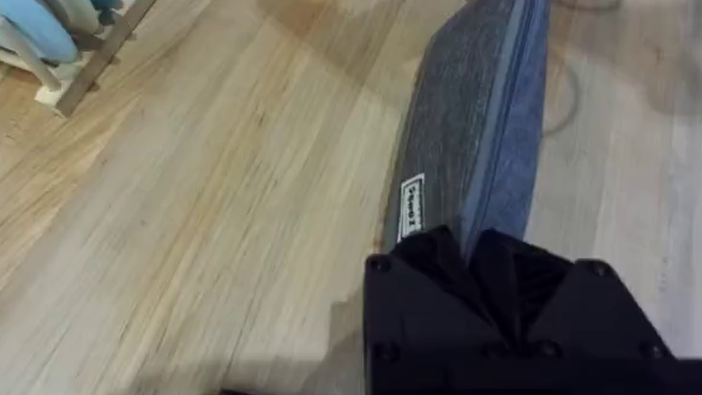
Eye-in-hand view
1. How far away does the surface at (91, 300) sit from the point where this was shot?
245 millimeters.
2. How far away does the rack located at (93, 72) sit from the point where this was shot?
301 millimeters.
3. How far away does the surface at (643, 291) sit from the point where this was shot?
273 millimeters.
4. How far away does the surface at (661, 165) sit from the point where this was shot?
313 millimeters.
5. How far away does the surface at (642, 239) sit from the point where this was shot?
288 millimeters.
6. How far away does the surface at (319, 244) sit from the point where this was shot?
269 millimeters.
